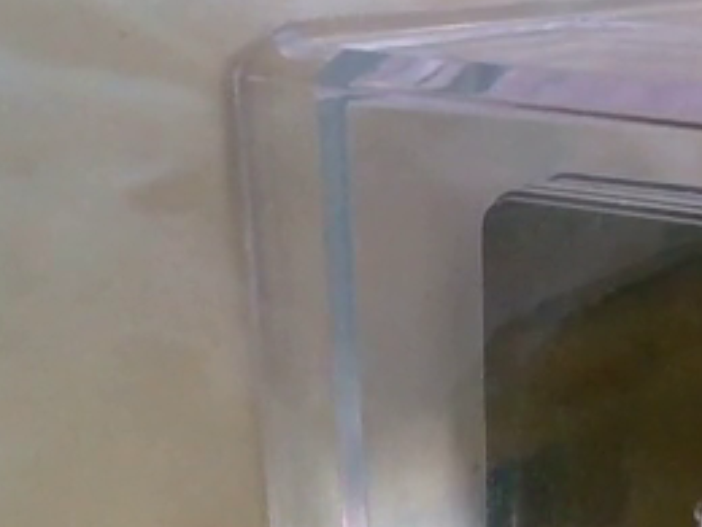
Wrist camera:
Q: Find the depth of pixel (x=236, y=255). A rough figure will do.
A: About 0.09 m.
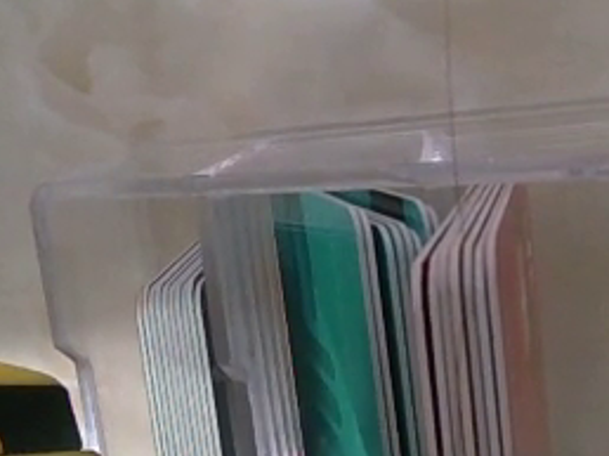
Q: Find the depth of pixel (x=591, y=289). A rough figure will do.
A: About 0.14 m.
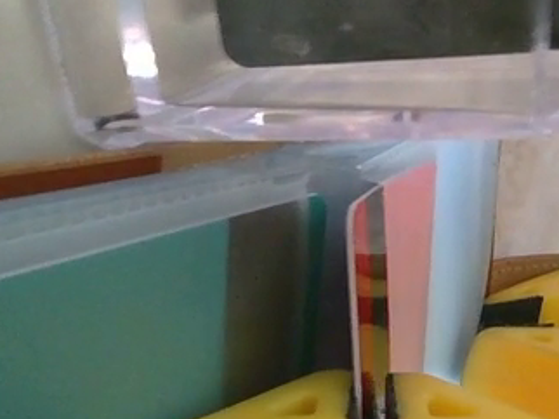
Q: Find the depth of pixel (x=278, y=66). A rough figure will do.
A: About 0.08 m.
